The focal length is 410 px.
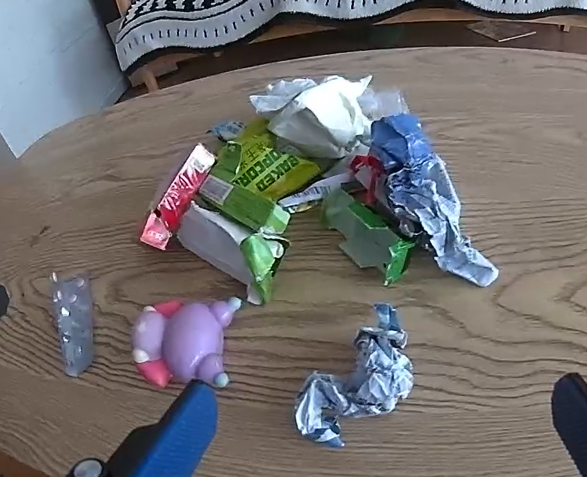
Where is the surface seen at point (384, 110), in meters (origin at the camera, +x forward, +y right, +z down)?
(0.383, 0.085, -0.127)

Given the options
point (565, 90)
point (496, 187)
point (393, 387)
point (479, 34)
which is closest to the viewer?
point (393, 387)

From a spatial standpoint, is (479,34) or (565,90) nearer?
(565,90)

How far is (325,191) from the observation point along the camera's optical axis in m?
0.31

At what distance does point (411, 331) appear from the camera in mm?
246

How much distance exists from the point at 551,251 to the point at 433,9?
0.97 metres

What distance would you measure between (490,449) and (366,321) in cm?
11.2

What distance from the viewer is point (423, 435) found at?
201 millimetres

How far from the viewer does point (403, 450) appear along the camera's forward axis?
0.653ft

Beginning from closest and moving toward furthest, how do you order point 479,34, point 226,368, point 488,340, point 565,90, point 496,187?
point 488,340, point 226,368, point 496,187, point 565,90, point 479,34

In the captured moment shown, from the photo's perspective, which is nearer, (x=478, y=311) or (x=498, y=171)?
(x=478, y=311)

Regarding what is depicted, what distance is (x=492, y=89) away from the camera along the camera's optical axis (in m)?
0.40

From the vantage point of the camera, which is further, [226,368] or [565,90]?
[565,90]

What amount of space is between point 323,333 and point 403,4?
102.2cm

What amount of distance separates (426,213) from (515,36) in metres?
1.65

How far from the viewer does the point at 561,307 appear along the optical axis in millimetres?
222

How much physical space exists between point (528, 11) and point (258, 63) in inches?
42.24

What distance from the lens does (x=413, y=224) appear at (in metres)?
0.25

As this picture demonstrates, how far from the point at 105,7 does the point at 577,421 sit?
2.13m

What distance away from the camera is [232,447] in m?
0.23

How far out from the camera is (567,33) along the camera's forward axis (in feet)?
4.49

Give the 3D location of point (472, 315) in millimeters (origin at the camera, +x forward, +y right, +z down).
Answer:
(239, 112, 49)

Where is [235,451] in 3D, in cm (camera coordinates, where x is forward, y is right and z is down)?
(22.6, -4.1, 12.7)
